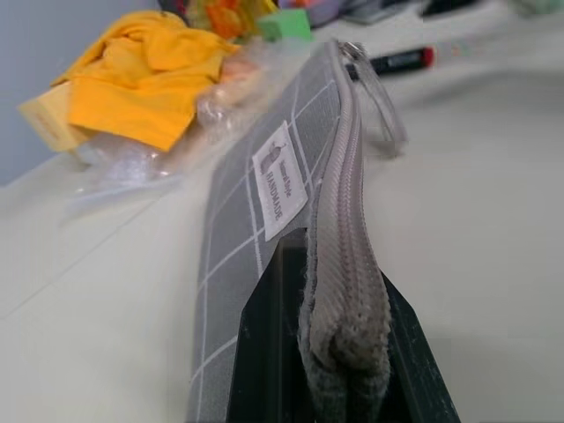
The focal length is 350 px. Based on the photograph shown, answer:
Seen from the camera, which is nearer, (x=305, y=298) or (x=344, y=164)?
(x=305, y=298)

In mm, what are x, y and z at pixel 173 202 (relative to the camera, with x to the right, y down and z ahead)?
(-92, -9, 300)

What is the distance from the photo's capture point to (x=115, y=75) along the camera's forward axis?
390mm

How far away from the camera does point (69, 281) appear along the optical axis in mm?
259

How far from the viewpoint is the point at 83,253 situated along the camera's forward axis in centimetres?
28.6

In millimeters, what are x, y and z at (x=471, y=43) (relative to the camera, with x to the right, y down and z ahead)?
(171, -153, 311)

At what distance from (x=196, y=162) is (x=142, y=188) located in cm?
5.6

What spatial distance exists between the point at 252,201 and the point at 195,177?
0.19 metres

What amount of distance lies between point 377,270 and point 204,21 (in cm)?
67.6

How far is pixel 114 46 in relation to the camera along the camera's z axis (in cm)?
41.5

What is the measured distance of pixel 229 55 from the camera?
44.3 cm

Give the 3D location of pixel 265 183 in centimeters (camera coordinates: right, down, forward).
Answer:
(-0.6, -1.2, 14.4)

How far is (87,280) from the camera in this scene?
0.25 metres

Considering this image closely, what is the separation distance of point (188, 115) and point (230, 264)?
27.3 centimetres

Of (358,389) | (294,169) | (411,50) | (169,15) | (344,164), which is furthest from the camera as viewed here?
(169,15)

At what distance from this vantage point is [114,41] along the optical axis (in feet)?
1.38

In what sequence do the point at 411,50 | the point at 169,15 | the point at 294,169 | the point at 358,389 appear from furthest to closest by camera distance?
the point at 169,15 > the point at 411,50 > the point at 294,169 > the point at 358,389

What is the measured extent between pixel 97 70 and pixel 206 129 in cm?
14.5

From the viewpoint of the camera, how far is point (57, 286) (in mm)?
260

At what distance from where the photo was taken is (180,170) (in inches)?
13.56

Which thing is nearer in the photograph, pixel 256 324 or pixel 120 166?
pixel 256 324

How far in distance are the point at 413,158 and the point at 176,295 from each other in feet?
0.52

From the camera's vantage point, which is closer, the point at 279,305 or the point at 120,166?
the point at 279,305
